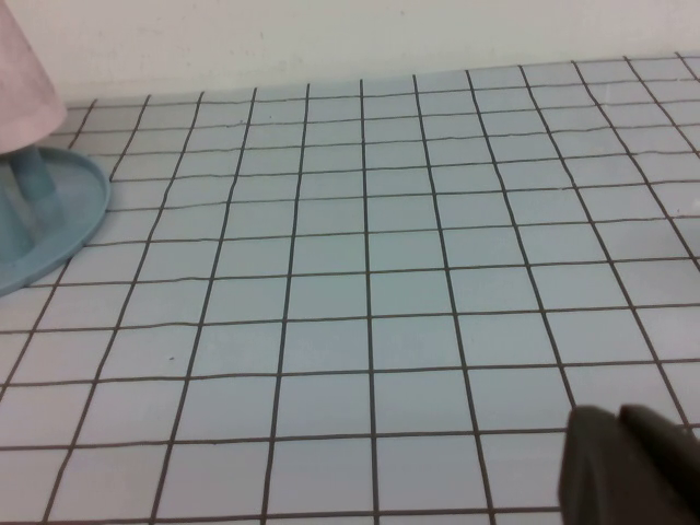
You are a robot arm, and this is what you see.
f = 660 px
camera to the pink cup at (20, 78) distance pls
Answer in centimetres. Leave out the unit.
39.7
Now find how far the surface at (678, 490) is from the pink cup at (20, 78). Answer in centimetres. Leave out the unit.
41.4
Work out whether the surface at (428, 470) or the surface at (31, 263) is the more distant one.
surface at (31, 263)
Which is closer to the camera if you compare the surface at (205, 77) and the surface at (563, 327)?
surface at (563, 327)
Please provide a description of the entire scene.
The photograph shows a pale surface marked with a grid of dark lines, with a plain, light-coloured area beyond its far edge. At the left, a pink object rests upside down on a blue stand that has a round base and upright pegs. A dark, blurred shape, which may be part of the gripper, intrudes at the lower right corner.
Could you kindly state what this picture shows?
The picture shows a largely empty, pale surface with a dark grid pattern, along with a blue stand holding a pink object at the left edge.
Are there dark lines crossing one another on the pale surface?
Yes, there are.
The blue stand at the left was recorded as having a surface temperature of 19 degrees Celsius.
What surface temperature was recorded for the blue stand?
19 degrees Celsius.
